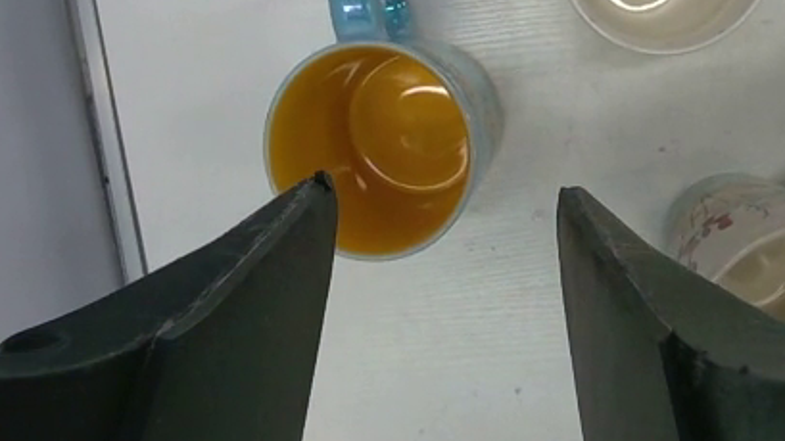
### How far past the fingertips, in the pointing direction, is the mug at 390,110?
171 millimetres

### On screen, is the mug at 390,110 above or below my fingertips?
above

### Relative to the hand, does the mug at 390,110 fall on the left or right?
left

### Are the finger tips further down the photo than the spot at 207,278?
no

